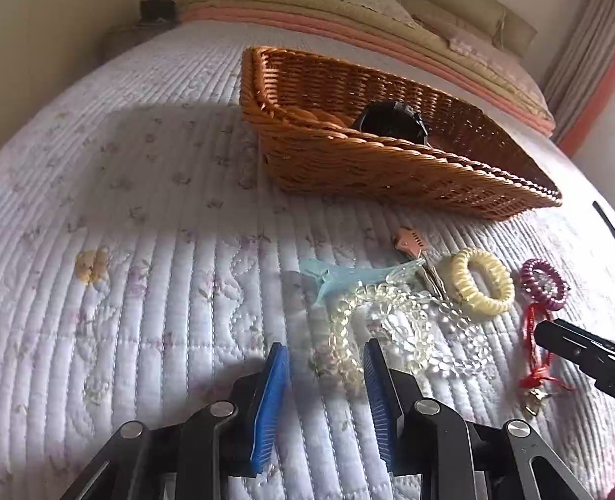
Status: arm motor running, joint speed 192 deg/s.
Check: the quilted bedspread at [130, 254] nearer than 0.07 meters to camera? Return a boolean.
=> false
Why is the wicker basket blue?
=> The wicker basket isn't blue; it's orange-brown.
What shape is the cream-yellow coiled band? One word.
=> Round
I'm trying to figure out if the wicker basket at [378, 165] or the spot at pixel [145, 468] is closer to the camera. Which? Tell me briefly.
=> The spot at pixel [145, 468] is closer to the camera.
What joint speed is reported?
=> The reported joint speed is 192 deg/s.
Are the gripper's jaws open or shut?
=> The gripper's jaws are open.
Please give distance of the quilted bedspread at [130, 254] from the wicker basket at [378, 165]. Report lengths in meters. Tell me briefly.
=> Estimated: 0.140 meters.
